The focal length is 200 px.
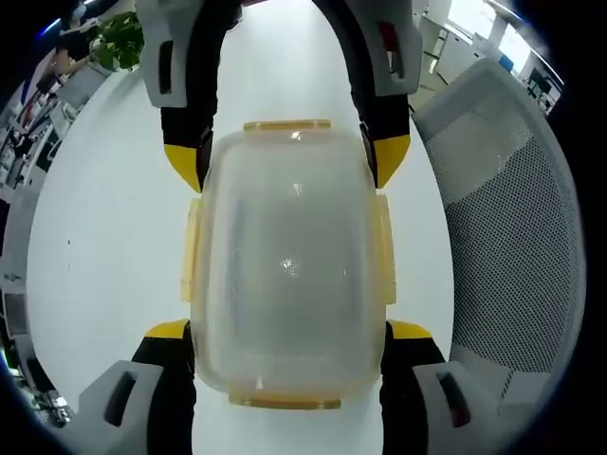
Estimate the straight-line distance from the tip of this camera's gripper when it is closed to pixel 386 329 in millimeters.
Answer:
60

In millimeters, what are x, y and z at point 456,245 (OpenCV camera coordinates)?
(200, 21, 194)

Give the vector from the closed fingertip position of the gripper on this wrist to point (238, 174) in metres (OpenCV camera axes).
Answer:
(-0.046, -0.095, 0.033)

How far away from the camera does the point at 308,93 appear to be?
0.242 m

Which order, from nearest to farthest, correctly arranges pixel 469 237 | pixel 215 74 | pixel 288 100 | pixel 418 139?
pixel 215 74, pixel 469 237, pixel 418 139, pixel 288 100

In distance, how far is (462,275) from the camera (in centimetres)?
17.8

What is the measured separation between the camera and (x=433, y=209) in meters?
0.189

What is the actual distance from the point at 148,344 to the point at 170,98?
11.6 cm

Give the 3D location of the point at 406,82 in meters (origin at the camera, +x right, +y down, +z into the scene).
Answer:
(0.048, -0.065, 0.061)

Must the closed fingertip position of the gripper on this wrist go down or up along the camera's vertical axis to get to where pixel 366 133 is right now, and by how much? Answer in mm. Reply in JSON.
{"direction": "up", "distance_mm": 101}

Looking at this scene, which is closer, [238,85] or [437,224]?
[437,224]

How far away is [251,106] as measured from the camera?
23.7cm

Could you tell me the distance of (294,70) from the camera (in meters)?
0.264

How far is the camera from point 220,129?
226 millimetres

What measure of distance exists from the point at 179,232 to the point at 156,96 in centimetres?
15.4

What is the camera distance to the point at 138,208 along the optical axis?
0.199 meters

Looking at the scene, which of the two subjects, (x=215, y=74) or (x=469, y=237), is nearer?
(x=215, y=74)

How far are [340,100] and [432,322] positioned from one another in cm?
30.0

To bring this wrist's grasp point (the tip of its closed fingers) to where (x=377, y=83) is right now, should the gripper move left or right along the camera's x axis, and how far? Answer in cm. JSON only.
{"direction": "right", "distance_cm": 3.7}

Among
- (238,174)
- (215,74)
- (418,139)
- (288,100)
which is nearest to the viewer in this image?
(215,74)

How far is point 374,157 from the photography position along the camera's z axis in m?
0.100

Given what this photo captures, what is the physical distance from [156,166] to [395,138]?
27.9 centimetres

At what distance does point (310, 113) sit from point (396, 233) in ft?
0.592

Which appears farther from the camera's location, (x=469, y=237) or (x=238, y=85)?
(x=238, y=85)

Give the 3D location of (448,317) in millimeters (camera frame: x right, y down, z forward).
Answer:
(161, 94, 155)

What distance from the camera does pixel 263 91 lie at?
24.7 cm

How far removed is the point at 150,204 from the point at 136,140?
0.160 meters
